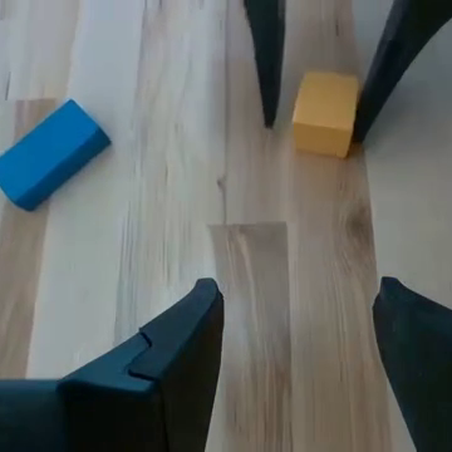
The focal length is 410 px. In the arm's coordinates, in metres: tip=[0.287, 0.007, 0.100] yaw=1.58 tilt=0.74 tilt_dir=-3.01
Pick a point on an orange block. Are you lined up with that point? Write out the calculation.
Orange block: pixel (324, 114)
Where the gripper would land if lowered vertically: (302, 341)
Gap right in the picture ≈ 0.015 m
Gap up in the picture ≈ 0.101 m
Picture right, in the arm's axes = (cos(yaw), sin(yaw)) = (cos(1.58), sin(1.58)) = (-0.009, 1.000)
Picture up, in the arm's axes = (-sin(yaw), cos(yaw)) = (-1.000, -0.009)
Move = gap right · picture right + gap up · picture up = 0.015 · (-0.009, 1.000) + 0.101 · (-1.000, -0.009) = (-0.101, 0.014) m
New position = tip + move = (0.287, 0.007) + (-0.101, 0.014) = (0.186, 0.021) m
Length of the move = √((-0.101)² + 0.014²) = 0.102 m
Lined up (within 0.02 m)? 0.102 ≥ 0.02, so no
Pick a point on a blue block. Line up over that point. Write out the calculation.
Blue block: pixel (37, 165)
Where the gripper would land if lowered vertically: (302, 341)
Gap right in the picture ≈ -0.138 m
Gap up in the picture ≈ 0.090 m
Picture right, in the arm's axes = (cos(yaw), sin(yaw)) = (cos(1.58), sin(1.58)) = (-0.009, 1.000)
Picture up, in the arm's axes = (-sin(yaw), cos(yaw)) = (-1.000, -0.009)
Move = gap right · picture right + gap up · picture up = -0.138 · (-0.009, 1.000) + 0.090 · (-1.000, -0.009) = (-0.089, -0.139) m
New position = tip + move = (0.287, 0.007) + (-0.089, -0.139) = (0.198, -0.132) m
Length of the move = √((-0.089)² + (-0.139)²) = 0.165 m
Already lined up (within 0.02 m)? 0.165 ≥ 0.02, so no
